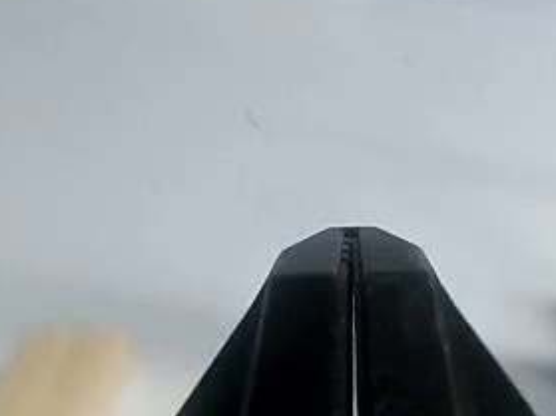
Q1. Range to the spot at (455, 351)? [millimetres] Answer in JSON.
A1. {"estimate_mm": 65}

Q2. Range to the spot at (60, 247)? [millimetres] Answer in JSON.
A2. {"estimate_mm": 282}

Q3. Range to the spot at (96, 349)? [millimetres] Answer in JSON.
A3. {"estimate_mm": 224}

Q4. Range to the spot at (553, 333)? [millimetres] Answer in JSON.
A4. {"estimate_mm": 254}

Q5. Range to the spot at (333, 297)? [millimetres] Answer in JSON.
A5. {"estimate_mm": 74}

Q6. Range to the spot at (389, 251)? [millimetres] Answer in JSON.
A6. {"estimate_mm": 82}

